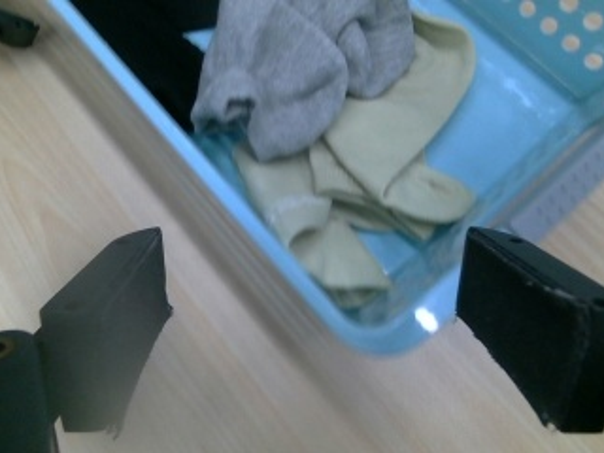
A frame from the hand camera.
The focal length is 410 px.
Input: For this image, determine the depth of the point at [99, 195].
Output: 22.6 cm
Input: Which is the far one, the beige socks @ [367, 180] or the point at [76, 144]?
Output: The point at [76, 144]
Input: I want to know how far the point at [414, 63] is from the camera.
Output: 24.2 cm
Input: Are the camera and the point at [127, 210] separated by more than 40 cm?
Output: No
